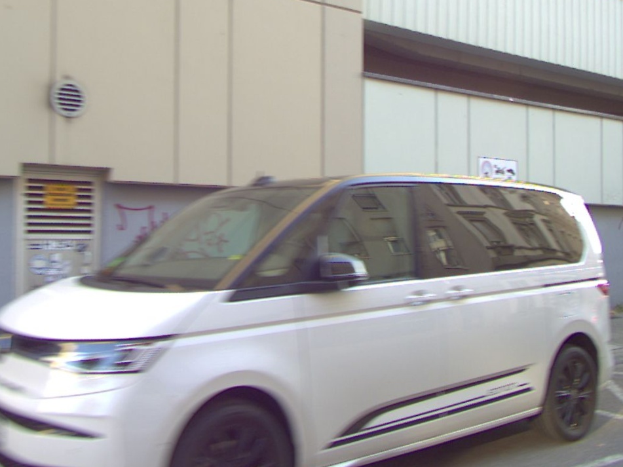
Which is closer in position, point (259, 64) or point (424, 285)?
point (424, 285)

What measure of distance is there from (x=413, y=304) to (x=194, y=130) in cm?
419

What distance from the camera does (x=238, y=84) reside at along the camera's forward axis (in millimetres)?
7872

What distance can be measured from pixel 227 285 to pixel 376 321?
103cm

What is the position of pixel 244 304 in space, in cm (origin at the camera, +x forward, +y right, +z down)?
(328, -34, 35)

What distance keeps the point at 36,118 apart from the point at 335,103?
410 cm

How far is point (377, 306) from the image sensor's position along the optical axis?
3.87 metres

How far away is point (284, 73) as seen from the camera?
8.34 meters

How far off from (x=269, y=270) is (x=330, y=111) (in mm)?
5712

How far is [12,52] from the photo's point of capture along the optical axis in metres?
6.07

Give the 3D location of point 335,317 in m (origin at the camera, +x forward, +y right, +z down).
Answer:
(3.63, 0.12, 0.44)

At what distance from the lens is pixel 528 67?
13427 mm

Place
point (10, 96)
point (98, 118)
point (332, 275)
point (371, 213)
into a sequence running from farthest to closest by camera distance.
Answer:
point (98, 118) > point (10, 96) > point (371, 213) > point (332, 275)

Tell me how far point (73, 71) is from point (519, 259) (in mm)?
4626

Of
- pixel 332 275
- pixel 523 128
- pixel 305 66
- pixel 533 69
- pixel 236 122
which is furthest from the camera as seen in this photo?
pixel 533 69

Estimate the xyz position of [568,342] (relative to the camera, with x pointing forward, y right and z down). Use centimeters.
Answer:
(552, 197, 81)

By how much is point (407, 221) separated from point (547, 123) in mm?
8847

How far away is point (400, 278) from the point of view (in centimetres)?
403

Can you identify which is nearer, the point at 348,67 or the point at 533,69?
the point at 348,67

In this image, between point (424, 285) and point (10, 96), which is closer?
point (424, 285)

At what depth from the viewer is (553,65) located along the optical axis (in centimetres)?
1279

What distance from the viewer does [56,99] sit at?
636cm

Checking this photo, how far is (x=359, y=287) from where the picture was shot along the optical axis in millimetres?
3793
